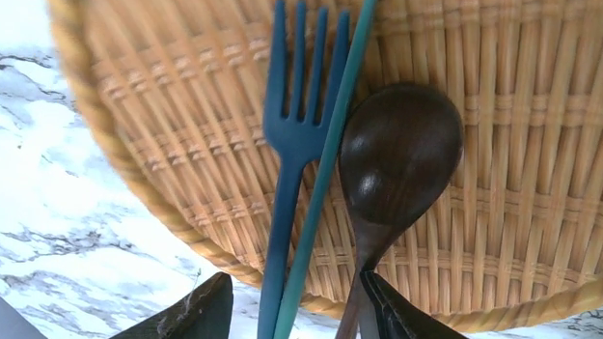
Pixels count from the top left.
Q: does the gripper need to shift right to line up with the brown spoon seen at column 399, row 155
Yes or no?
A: Yes.
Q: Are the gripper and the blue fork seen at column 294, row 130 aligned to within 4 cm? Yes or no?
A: No.
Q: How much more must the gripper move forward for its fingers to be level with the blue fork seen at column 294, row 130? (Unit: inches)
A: The blue fork seen at column 294, row 130: 0.7 in.
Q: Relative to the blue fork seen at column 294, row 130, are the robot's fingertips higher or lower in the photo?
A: The robot's fingertips are lower in the photo.
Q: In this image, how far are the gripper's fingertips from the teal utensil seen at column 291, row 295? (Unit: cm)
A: Distance is 0.6 cm.
